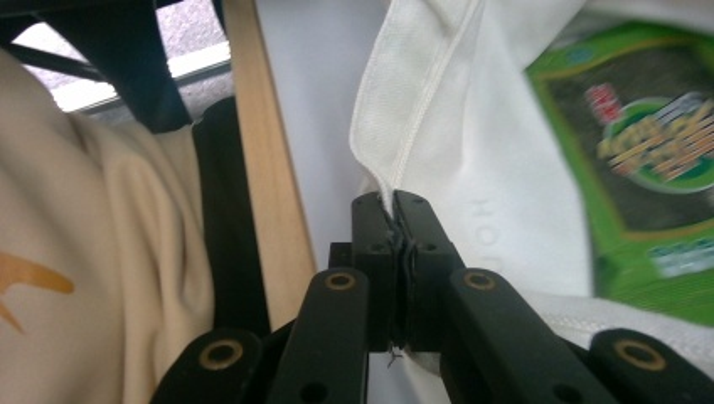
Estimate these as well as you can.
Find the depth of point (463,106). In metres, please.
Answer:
approximately 0.148 metres
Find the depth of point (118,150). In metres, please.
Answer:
approximately 0.289 metres
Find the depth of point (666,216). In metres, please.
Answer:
approximately 0.154 metres
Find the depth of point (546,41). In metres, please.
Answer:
approximately 0.188 metres
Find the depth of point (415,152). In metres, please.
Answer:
approximately 0.139 metres
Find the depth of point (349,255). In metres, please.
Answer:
approximately 0.091 metres
